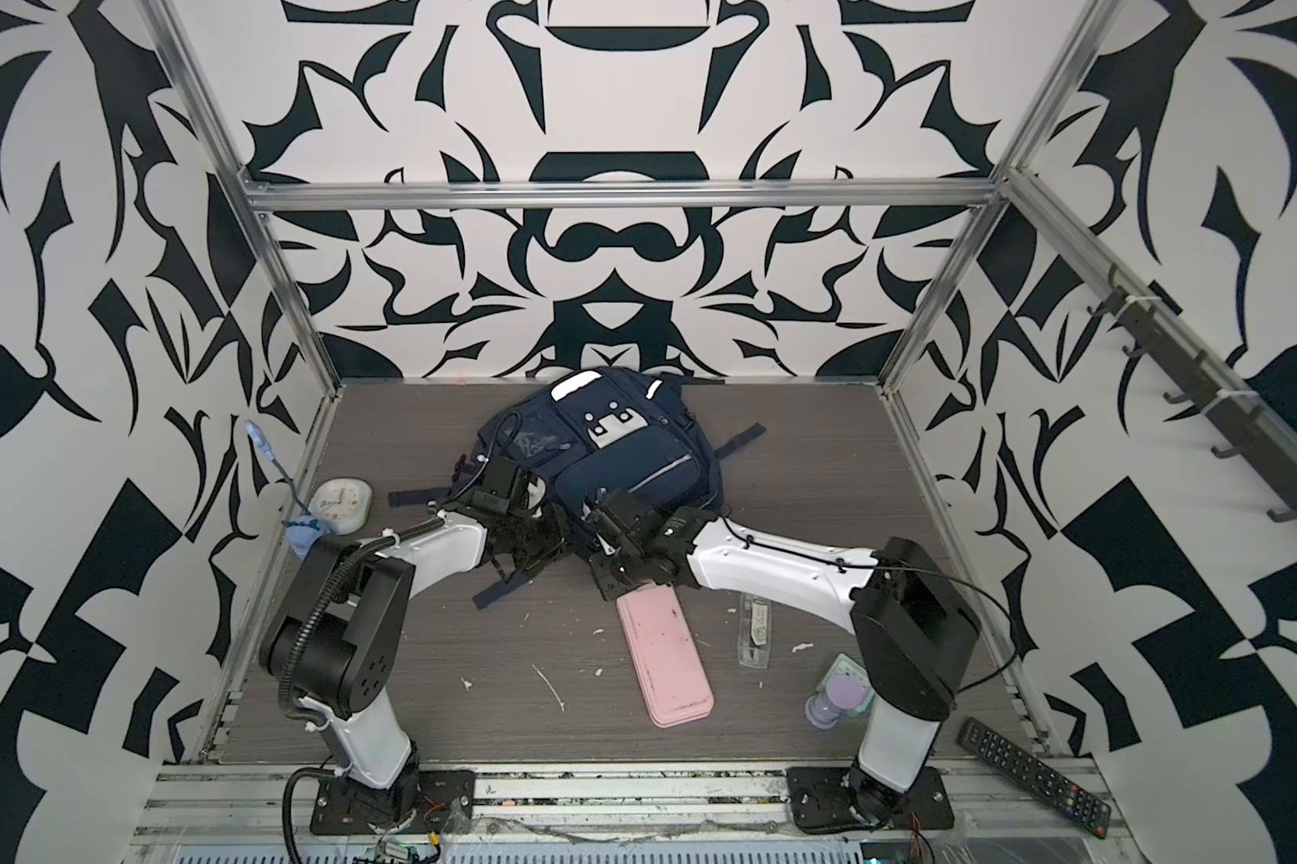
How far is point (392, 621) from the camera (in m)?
0.504
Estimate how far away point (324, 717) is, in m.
0.521
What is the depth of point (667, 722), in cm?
79.7
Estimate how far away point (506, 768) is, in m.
0.783
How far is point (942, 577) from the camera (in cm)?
50.6
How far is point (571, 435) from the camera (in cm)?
109.5
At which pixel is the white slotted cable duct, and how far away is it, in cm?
(764, 858), 72.3 cm
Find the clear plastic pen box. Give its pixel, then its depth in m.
(755, 614), 0.906 m
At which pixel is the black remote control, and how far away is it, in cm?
(1011, 759), 77.7 cm
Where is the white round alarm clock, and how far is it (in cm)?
(345, 504), 101.1 cm
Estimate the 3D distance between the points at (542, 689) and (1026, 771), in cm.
64.5
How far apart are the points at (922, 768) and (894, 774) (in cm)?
5.4
